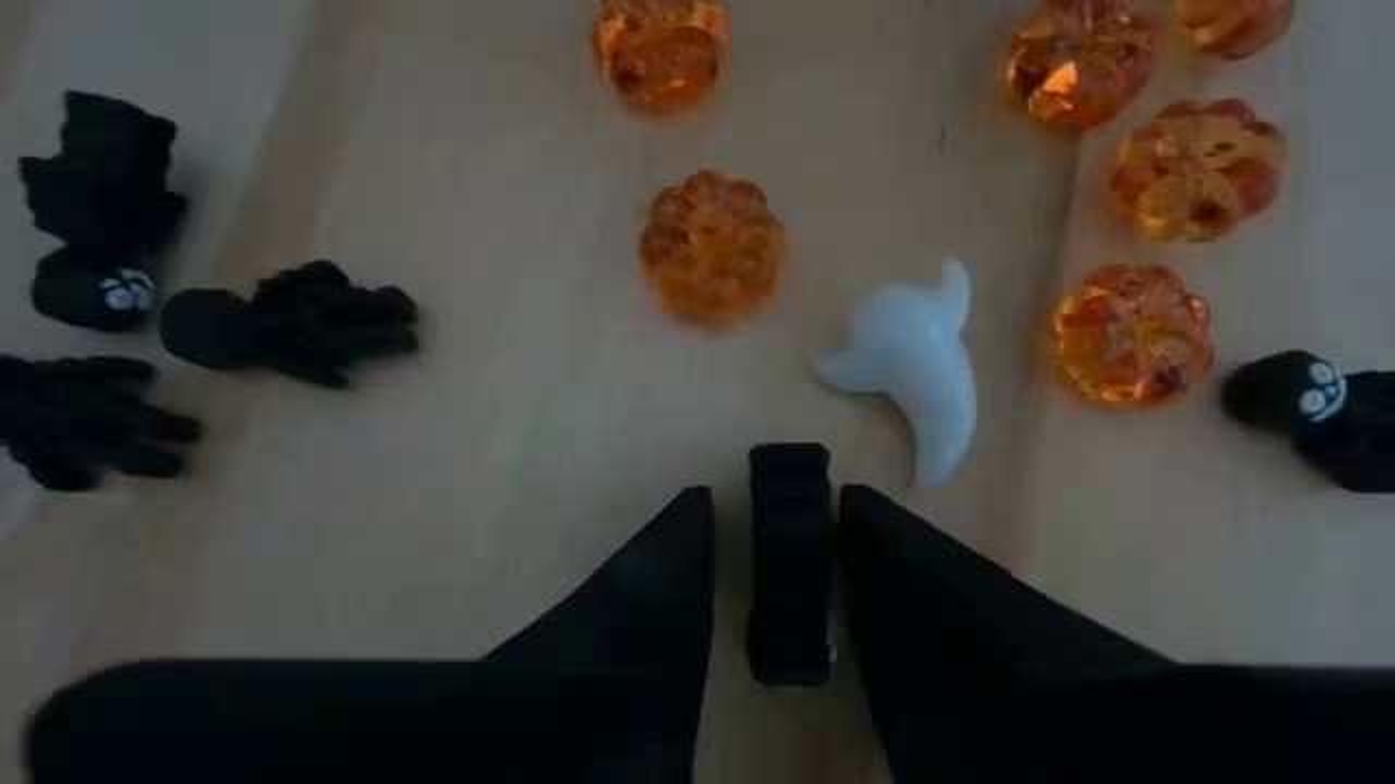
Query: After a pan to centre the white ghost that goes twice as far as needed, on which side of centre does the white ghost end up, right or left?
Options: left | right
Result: left
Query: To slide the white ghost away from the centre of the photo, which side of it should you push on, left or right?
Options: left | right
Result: left
